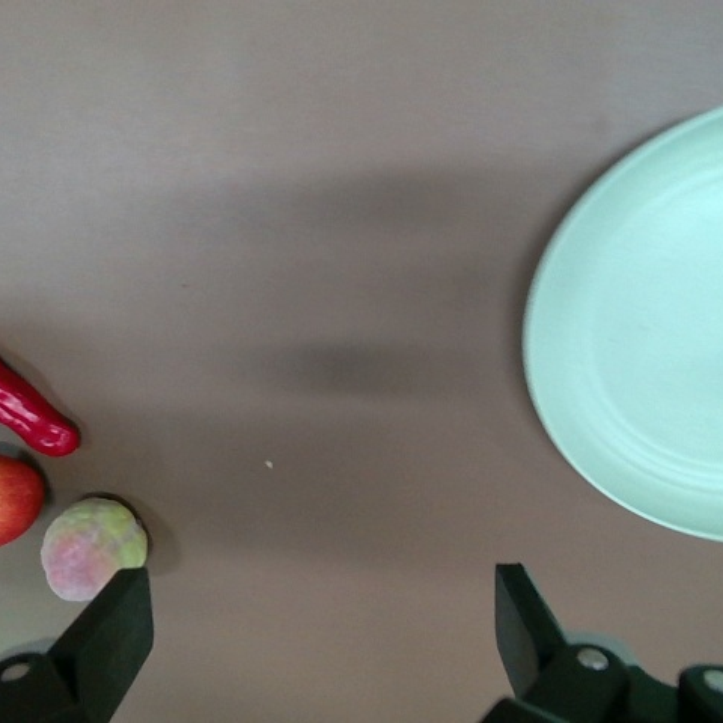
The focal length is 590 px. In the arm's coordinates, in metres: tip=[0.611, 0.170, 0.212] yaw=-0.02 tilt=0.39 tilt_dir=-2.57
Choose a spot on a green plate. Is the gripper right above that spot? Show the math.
Green plate: at (681, 335)
Spot straight below the gripper: (454, 354)
Error right in the image ≈ 0.122 m
Error up in the image ≈ 0.023 m
Image right, in the arm's axes = (cos(yaw), sin(yaw)) = (cos(-0.02), sin(-0.02)) = (1.000, -0.020)
Image up, in the arm's axes = (-sin(yaw), cos(yaw)) = (0.020, 1.000)
Move = error right × image right + error up × image up = 0.122 × (1.000, -0.020) + 0.023 × (0.020, 1.000) = (0.122, 0.021) m
Target = tip + move = (0.611, 0.170) + (0.122, 0.021) = (0.733, 0.191) m
Length of the move = √(0.122² + 0.021²) = 0.124 m
Lined up (within 0.02 m)? 0.124 ≥ 0.02, so no
